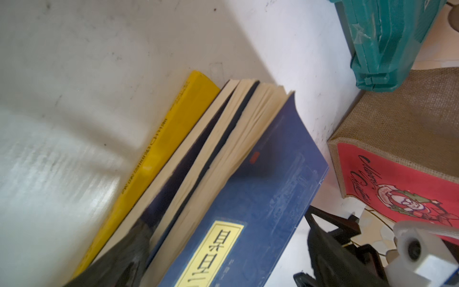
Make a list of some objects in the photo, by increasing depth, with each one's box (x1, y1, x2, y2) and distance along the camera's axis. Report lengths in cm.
blue book: [159, 94, 328, 287], 10.2 cm
yellow book: [73, 71, 220, 278], 11.4 cm

